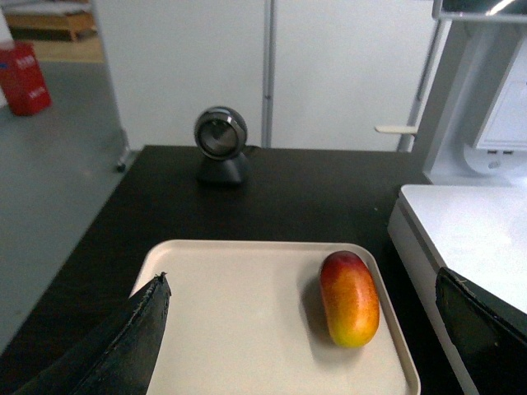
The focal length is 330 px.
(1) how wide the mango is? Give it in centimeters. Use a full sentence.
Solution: The true width of the mango is 5.5 cm.
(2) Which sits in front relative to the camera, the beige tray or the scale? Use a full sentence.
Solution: Between the beige tray and the scale, the lens is nearest to the beige tray.
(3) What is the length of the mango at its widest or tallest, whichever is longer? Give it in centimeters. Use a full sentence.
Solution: Taking its longest dimension, the mango measures about 10.7 cm.
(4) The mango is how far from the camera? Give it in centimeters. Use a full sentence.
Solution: The mango has a depth from the camera of 33.2 cm.
